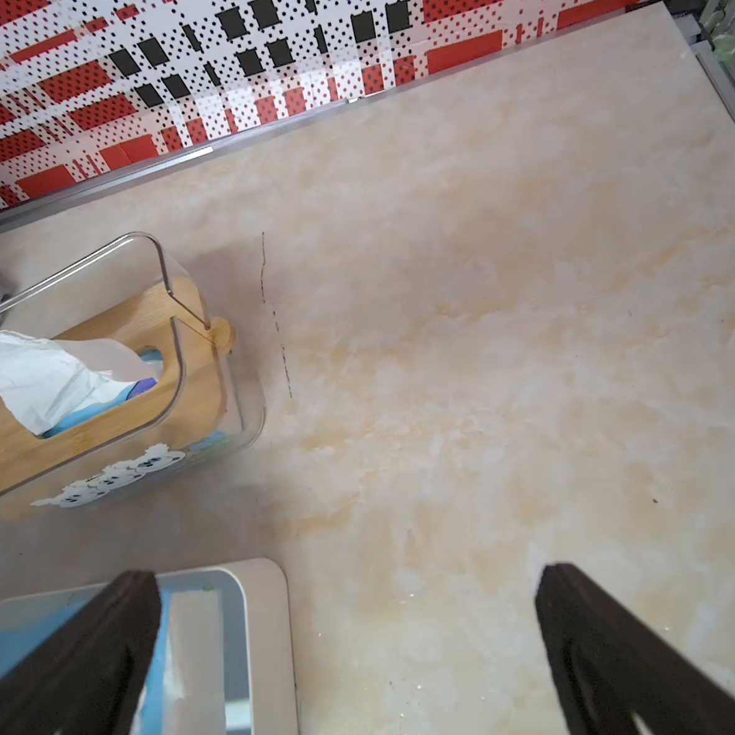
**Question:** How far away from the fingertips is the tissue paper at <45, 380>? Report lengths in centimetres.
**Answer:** 27.7 centimetres

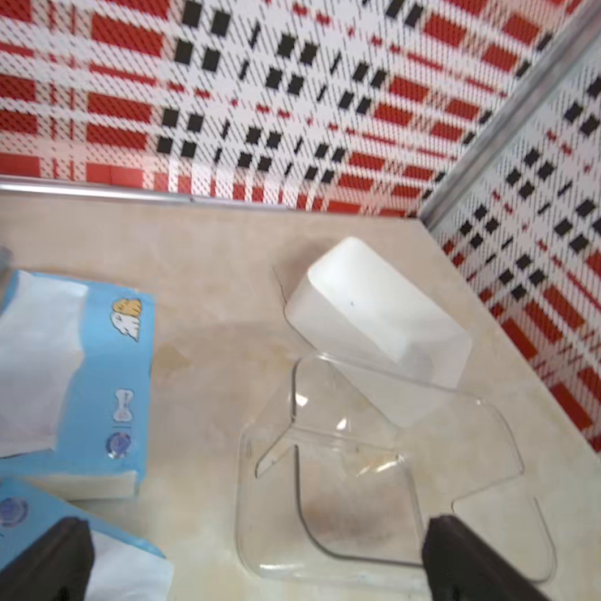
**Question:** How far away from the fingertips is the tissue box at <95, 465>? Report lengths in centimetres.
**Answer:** 15.8 centimetres

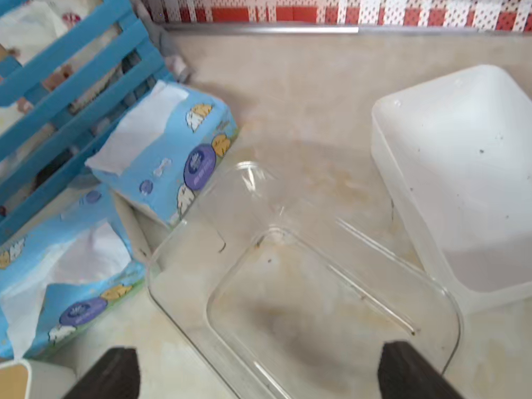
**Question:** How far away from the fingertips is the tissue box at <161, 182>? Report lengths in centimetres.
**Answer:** 28.3 centimetres

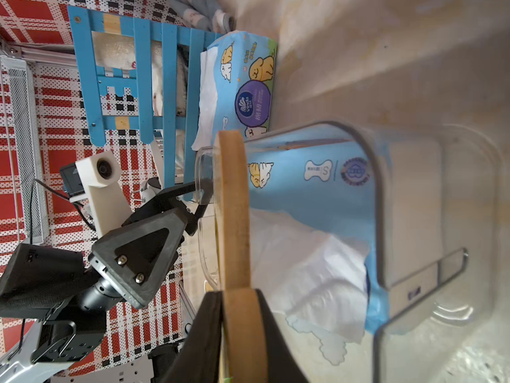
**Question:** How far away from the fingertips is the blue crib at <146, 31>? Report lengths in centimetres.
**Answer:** 34.2 centimetres

